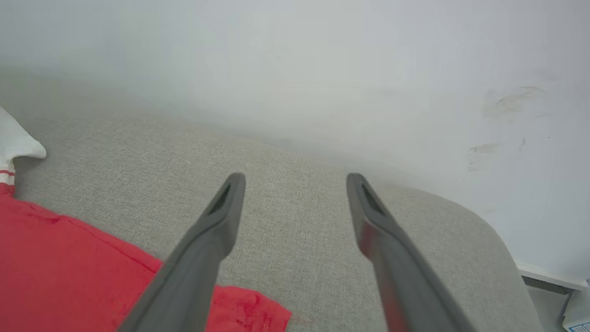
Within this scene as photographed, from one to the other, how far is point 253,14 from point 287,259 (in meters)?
0.361

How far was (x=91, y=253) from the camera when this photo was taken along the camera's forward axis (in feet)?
0.690

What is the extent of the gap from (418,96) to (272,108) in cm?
26.1

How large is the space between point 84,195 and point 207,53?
31.1cm

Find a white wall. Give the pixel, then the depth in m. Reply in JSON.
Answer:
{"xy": [326, 58], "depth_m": 0.415}

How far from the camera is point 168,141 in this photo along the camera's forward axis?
1.099ft

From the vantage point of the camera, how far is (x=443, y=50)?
1.228 ft

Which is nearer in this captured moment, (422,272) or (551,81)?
(422,272)

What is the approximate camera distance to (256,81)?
1.531 ft

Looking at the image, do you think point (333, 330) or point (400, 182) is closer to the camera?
point (333, 330)

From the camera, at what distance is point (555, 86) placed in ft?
1.217

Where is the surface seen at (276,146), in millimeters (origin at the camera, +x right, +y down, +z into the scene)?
(-41, -44, 555)

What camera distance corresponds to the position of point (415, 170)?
523 mm

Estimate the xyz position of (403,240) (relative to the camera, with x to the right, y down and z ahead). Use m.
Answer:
(0.032, 0.022, 0.075)

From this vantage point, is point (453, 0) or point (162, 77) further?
point (162, 77)

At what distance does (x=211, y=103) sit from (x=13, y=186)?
334 millimetres

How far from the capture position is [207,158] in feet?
1.065

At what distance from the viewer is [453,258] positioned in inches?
11.90
